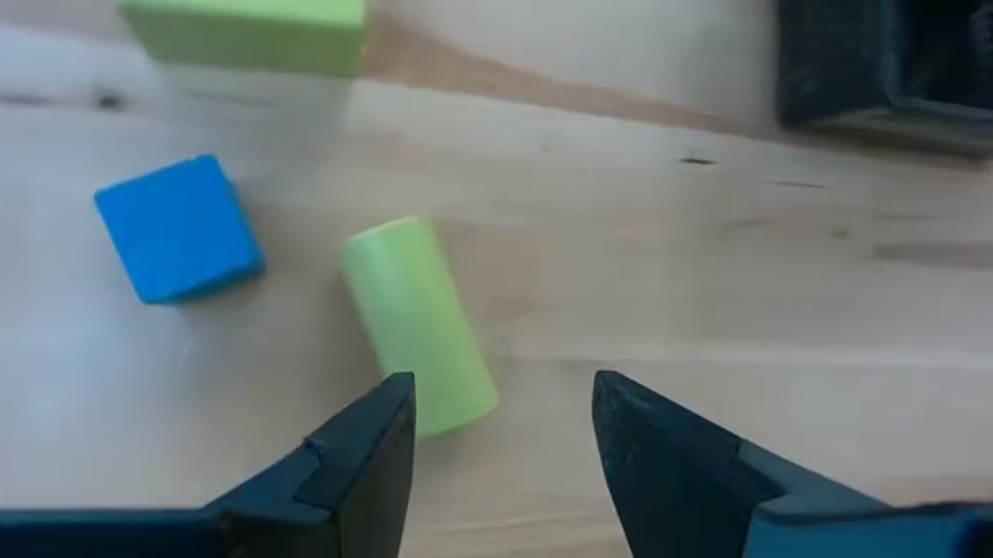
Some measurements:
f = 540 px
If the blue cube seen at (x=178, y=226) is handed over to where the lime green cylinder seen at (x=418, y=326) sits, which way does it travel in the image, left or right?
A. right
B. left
A

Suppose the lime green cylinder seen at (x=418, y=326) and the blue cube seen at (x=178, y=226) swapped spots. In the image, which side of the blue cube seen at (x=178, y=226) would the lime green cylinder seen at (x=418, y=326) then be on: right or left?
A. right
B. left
B

